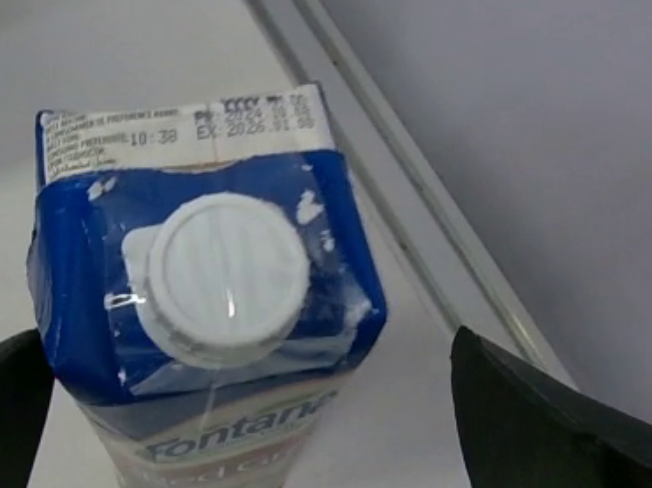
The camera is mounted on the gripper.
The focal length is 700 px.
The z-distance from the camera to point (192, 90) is 42.9 cm.
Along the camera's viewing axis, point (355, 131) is 44.6 cm out.
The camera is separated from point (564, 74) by 34.9 cm.
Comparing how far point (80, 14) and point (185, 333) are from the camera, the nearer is point (185, 333).
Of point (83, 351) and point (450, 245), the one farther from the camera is point (450, 245).
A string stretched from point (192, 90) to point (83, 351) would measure 34.0 cm.
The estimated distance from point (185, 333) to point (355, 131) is 35.0 cm.
